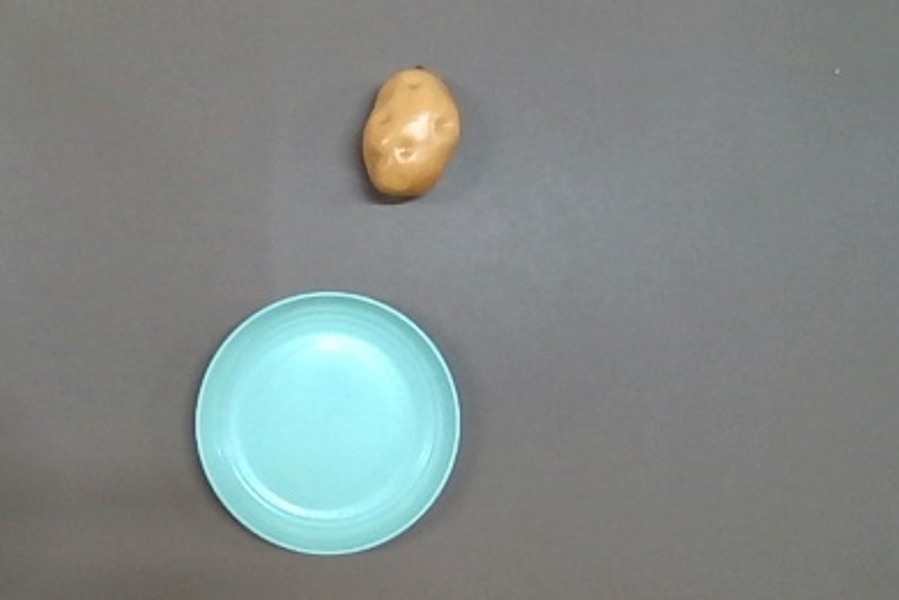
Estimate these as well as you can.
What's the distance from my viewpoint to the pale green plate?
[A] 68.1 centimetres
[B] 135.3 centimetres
[A]
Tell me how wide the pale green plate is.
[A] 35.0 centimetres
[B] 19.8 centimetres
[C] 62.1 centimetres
[B]
